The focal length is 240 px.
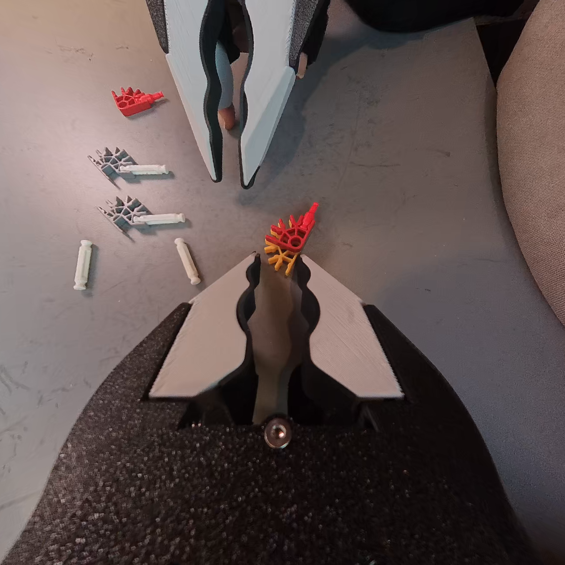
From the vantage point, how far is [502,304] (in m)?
0.144

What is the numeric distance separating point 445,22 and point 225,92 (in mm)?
210

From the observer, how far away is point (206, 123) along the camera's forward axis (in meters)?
0.136

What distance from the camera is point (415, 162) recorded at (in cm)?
17.3

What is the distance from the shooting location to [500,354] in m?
0.136

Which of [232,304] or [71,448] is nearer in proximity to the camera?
[71,448]

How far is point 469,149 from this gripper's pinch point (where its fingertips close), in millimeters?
162

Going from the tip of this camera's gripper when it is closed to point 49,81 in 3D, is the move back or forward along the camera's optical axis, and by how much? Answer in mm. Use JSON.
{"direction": "forward", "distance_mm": 52}

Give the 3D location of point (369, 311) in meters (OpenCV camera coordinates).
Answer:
(0.034, 0.011, 0.093)

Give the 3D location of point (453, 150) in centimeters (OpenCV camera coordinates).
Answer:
(12.6, -9.7, 17.5)

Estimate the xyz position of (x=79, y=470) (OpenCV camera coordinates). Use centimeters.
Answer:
(-4.2, 3.9, 4.9)

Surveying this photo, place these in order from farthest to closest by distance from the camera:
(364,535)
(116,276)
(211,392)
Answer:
(116,276)
(211,392)
(364,535)

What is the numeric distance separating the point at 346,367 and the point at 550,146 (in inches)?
7.47

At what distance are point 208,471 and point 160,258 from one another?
0.464ft

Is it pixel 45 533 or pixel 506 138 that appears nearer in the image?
pixel 45 533

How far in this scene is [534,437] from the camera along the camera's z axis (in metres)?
0.125

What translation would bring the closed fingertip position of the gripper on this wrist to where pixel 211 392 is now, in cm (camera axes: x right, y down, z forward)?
(-1.9, 4.4, -8.8)

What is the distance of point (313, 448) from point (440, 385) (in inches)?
1.64

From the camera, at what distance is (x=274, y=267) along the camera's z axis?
0.509 feet

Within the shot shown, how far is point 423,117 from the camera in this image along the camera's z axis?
0.184 meters

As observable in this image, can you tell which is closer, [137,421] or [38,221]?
[137,421]

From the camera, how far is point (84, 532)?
0.039m

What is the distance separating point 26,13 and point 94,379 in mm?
358

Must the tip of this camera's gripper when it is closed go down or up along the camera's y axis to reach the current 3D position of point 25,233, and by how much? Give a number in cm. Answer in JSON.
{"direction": "up", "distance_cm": 2.0}

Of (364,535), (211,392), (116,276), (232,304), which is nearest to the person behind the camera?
(364,535)

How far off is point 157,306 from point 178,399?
4.05 inches

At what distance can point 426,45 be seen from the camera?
203 millimetres
